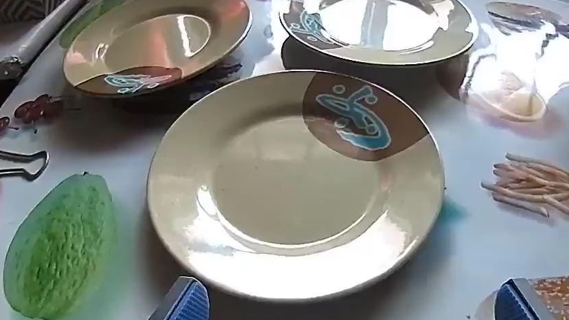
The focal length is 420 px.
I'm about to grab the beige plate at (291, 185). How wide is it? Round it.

0.15 metres.

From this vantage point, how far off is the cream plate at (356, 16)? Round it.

0.31 metres.

